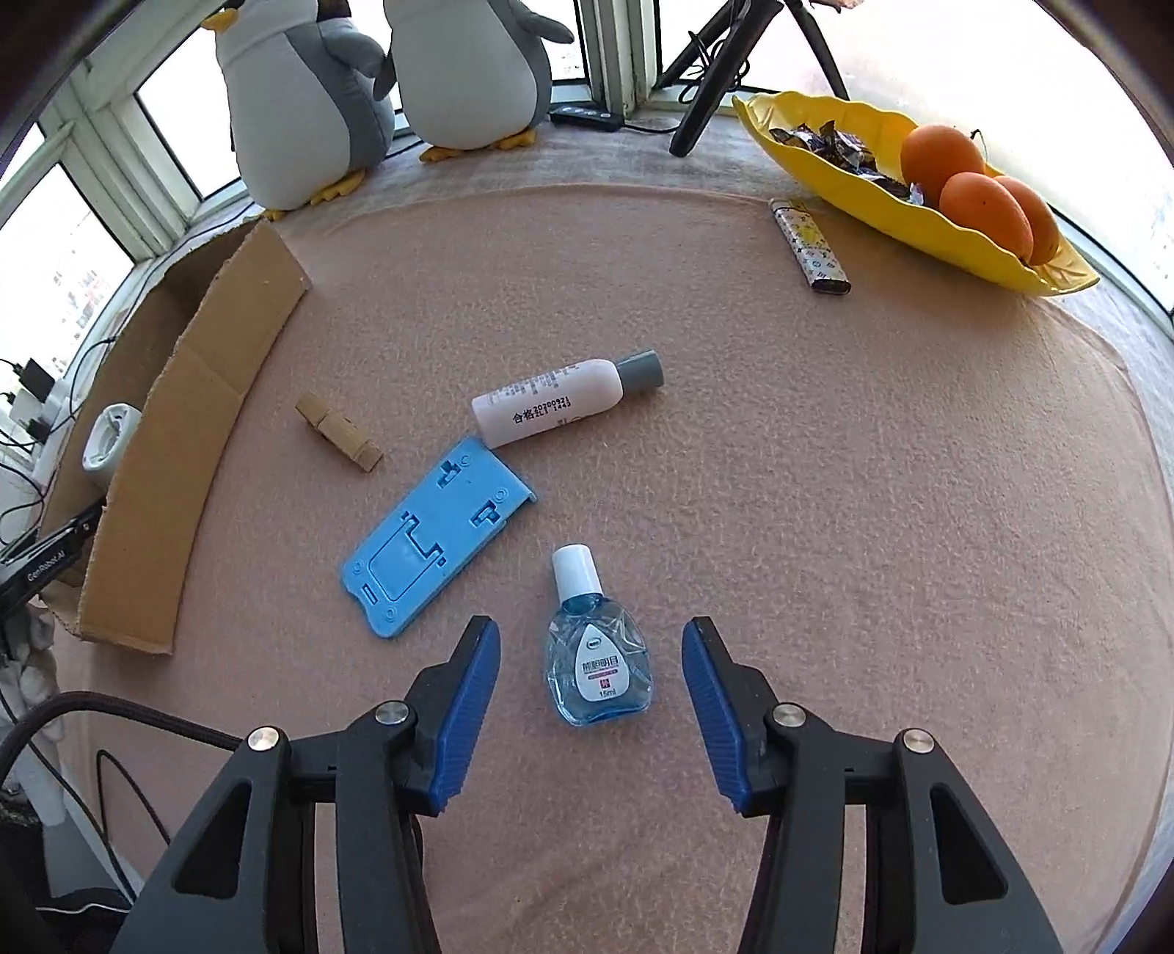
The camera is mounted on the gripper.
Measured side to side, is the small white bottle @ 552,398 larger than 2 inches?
no
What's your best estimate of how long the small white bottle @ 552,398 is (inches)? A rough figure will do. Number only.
3
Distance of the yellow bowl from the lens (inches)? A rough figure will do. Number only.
6
